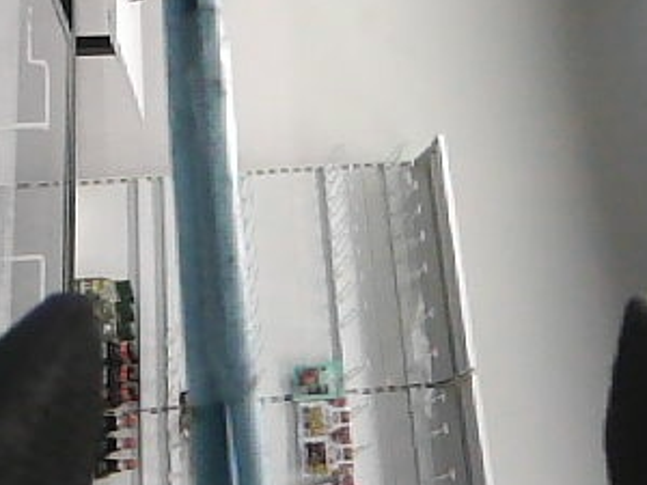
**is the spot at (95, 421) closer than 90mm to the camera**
No

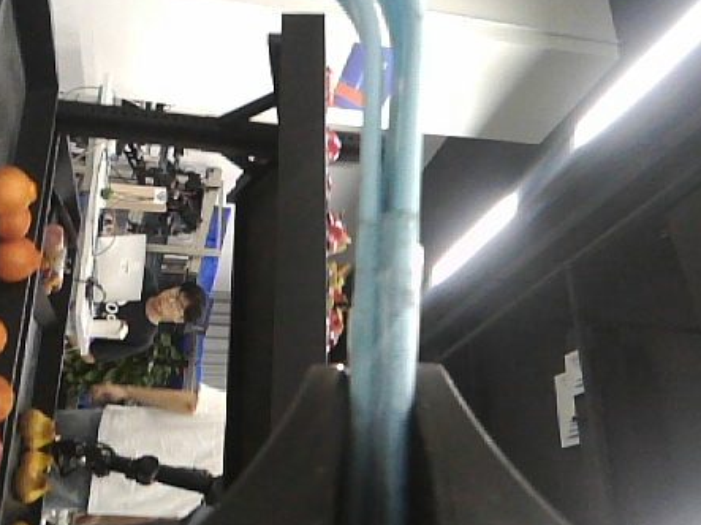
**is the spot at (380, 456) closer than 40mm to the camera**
No

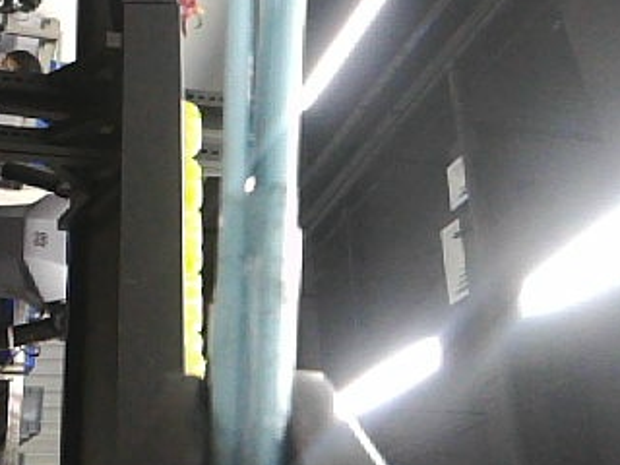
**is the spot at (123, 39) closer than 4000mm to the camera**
Yes

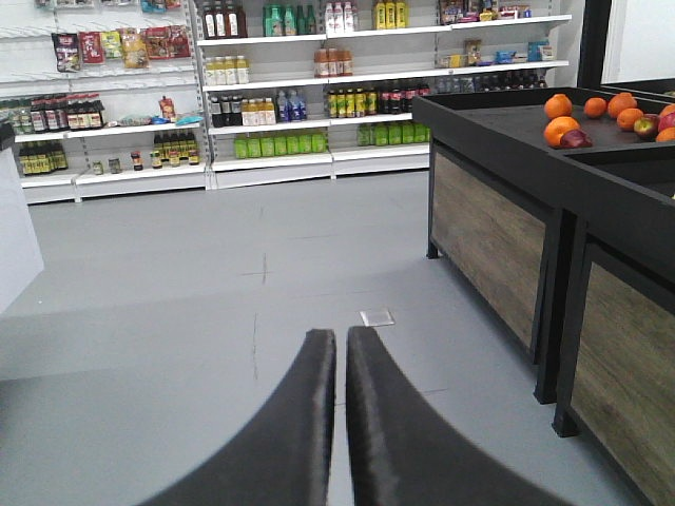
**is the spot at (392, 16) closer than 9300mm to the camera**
Yes

